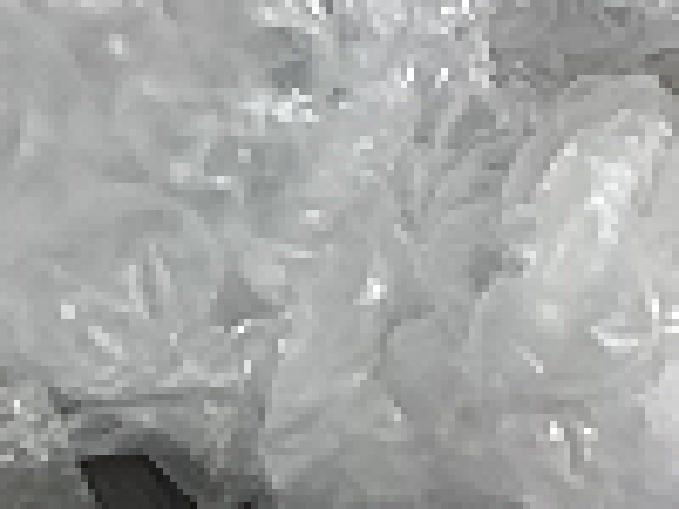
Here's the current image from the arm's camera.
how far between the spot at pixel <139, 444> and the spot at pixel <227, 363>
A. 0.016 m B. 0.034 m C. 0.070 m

B

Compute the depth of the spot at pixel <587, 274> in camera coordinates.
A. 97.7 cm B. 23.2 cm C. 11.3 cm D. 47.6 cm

C

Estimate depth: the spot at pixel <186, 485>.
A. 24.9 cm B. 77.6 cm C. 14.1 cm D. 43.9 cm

C

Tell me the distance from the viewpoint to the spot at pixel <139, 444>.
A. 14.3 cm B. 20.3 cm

A

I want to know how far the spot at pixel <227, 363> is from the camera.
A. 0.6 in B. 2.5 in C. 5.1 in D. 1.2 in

C

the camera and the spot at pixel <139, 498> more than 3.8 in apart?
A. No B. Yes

B

